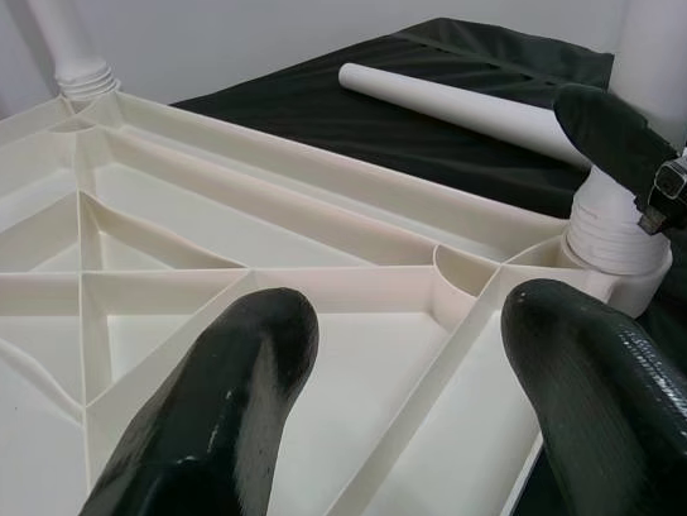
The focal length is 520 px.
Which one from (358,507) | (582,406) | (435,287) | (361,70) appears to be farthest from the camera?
(361,70)

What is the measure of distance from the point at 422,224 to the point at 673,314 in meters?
0.139

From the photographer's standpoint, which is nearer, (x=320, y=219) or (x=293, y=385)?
(x=293, y=385)

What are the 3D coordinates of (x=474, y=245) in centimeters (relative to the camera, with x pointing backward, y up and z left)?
(-28.0, 0.6, -7.2)

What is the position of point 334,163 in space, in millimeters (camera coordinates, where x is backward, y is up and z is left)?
(-335, 60, 6)

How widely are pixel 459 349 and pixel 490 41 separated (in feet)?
1.634

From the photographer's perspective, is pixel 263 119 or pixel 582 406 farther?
pixel 263 119

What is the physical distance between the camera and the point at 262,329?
0.265ft

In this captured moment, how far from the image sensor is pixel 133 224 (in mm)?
303

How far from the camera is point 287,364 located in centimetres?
8.8

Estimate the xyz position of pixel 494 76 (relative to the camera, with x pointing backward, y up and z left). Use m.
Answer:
(-0.513, 0.180, -0.151)

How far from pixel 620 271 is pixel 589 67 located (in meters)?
0.354

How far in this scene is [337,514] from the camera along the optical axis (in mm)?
161

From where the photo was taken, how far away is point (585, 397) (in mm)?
69

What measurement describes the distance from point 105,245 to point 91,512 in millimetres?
276

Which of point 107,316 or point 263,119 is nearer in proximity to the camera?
point 107,316

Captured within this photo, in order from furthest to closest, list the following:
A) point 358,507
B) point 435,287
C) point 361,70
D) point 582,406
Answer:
point 361,70
point 435,287
point 358,507
point 582,406

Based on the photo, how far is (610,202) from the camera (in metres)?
0.220

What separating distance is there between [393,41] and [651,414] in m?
0.650

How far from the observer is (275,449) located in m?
0.084

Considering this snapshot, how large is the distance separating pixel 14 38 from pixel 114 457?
602 mm

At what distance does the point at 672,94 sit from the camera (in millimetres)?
189

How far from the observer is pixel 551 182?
13.33 inches
